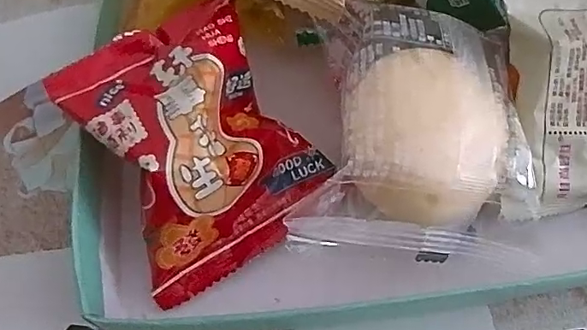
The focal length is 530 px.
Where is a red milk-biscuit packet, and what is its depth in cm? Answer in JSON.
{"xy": [168, 100], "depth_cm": 14.9}
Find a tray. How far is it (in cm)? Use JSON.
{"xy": [305, 285], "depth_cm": 17.2}
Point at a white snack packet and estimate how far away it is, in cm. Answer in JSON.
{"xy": [577, 42], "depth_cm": 15.7}
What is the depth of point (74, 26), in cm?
22.1
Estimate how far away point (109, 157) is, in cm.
18.0
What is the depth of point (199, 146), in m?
0.15
